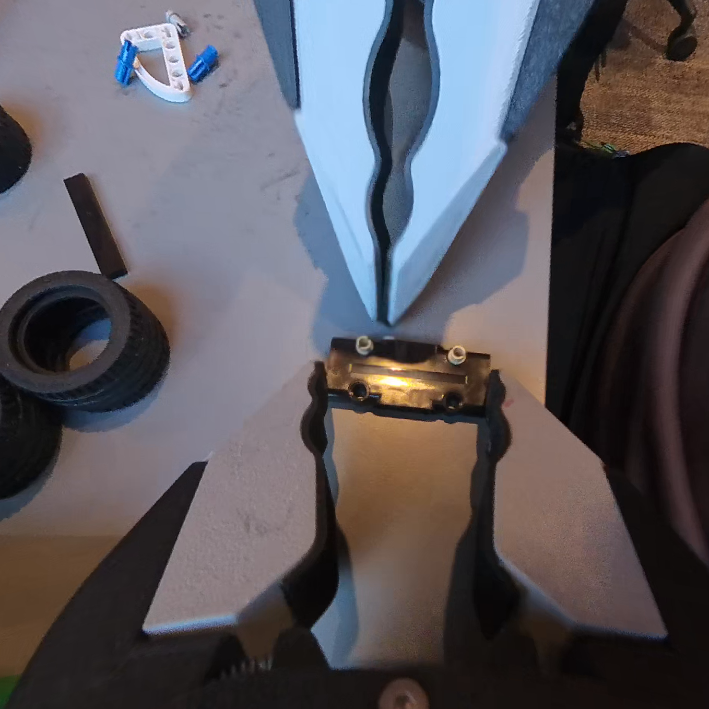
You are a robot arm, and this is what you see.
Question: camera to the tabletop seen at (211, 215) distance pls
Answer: Approx. 186 millimeters.

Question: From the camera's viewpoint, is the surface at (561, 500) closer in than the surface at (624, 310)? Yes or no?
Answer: Yes.

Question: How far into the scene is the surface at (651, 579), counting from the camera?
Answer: Approx. 58 millimeters.

